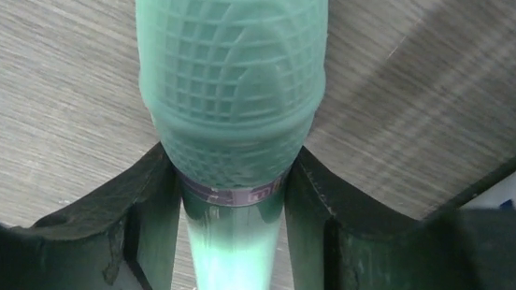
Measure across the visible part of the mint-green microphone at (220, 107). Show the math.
Actual size ~ 4.2 cm
Endpoints: (147, 107), (317, 107)
Size in the image = 317 - 147 = 170 px
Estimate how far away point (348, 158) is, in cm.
15.5
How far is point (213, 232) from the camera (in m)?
0.129
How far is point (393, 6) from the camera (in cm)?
11.5
